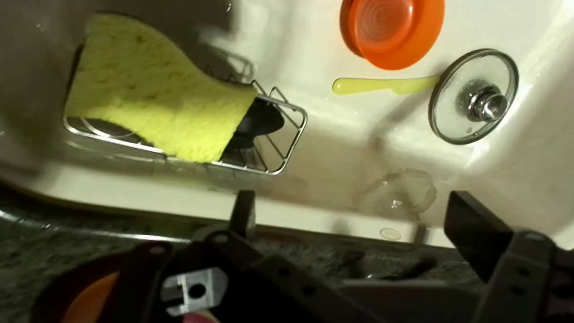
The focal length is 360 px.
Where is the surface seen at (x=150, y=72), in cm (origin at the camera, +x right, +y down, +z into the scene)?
(-9.0, -5.9, 23.5)

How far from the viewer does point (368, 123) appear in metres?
0.527

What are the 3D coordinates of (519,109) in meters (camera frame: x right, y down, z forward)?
(0.379, -0.084, 0.585)

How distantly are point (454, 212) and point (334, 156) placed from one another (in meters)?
0.306

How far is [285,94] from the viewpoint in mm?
462

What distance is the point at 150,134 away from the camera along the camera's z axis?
256 millimetres

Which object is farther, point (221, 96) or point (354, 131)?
point (354, 131)

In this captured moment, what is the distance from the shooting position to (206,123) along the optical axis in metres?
0.267

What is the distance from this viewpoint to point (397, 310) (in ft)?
0.283

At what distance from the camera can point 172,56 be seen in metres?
0.235

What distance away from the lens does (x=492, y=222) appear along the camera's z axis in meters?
0.127

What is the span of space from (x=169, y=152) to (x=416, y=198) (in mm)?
332

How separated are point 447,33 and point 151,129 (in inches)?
16.90

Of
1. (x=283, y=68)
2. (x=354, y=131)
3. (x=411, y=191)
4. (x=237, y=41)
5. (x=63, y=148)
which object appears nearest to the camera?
(x=63, y=148)

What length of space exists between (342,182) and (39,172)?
0.289m

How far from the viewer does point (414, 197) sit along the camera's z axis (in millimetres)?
472

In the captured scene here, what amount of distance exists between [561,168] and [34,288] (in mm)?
661

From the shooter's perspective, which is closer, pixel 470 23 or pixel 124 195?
pixel 124 195

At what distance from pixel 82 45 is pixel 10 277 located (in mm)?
151

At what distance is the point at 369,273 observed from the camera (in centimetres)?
34.5

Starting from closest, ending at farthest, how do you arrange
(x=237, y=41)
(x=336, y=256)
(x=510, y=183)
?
(x=336, y=256)
(x=237, y=41)
(x=510, y=183)

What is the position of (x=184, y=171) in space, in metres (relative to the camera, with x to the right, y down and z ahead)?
(-0.083, 0.008, 0.286)
